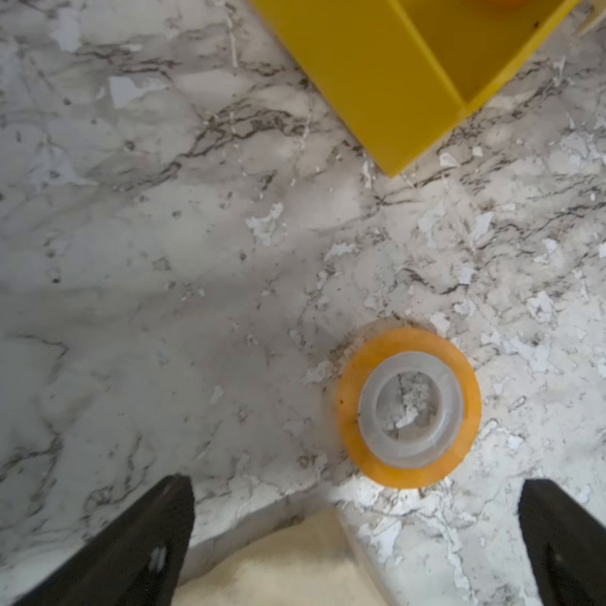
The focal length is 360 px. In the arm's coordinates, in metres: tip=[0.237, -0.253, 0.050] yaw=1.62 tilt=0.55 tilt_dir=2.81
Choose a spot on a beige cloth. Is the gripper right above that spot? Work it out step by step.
Beige cloth: pixel (305, 567)
Where the gripper would land: (331, 439)
Gap right in the picture ≈ -0.011 m
Gap up in the picture ≈ -0.035 m
Picture right, in the arm's axes = (cos(yaw), sin(yaw)) = (cos(1.62), sin(1.62)) = (-0.049, 0.999)
Picture up, in the arm's axes = (-sin(yaw), cos(yaw)) = (-0.999, -0.049)
Move = gap right × picture right + gap up × picture up = -0.011 × (-0.049, 0.999) + (-0.035) × (-0.999, -0.049) = (0.036, -0.009) m
Goal = tip + move = (0.237, -0.253) + (0.036, -0.009) = (0.273, -0.262) m
Length of the move = √(0.036² + (-0.009)²) = 0.037 m
Lined up (within 0.02 m)? 0.037 ≥ 0.02, so no
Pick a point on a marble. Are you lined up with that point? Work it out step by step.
Marble: pixel (127, 239)
Where the gripper would land: (331, 439)
Gap right in the picture ≈ -0.070 m
Gap up in the picture ≈ 0.069 m
Picture right, in the arm's axes = (cos(yaw), sin(yaw)) = (cos(1.62), sin(1.62)) = (-0.049, 0.999)
Picture up, in the arm's axes = (-sin(yaw), cos(yaw)) = (-0.999, -0.049)
Move = gap right × picture right + gap up × picture up = -0.070 × (-0.049, 0.999) + 0.069 × (-0.999, -0.049) = (-0.066, -0.073) m
Goal = tip + move = (0.237, -0.253) + (-0.066, -0.073) = (0.171, -0.326) m
Length of the move = √((-0.066)² + (-0.073)²) = 0.098 m
Lined up (within 0.02 m)? 0.098 ≥ 0.02, so no
